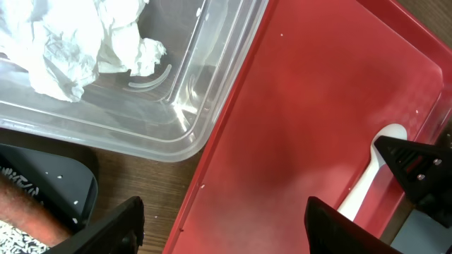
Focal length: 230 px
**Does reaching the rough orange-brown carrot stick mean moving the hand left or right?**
That's left.

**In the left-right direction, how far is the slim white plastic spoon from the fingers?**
That's 22.2 cm right.

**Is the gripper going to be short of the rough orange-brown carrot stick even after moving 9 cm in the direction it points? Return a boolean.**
false

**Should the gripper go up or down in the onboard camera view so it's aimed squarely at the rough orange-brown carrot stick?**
Should be down.

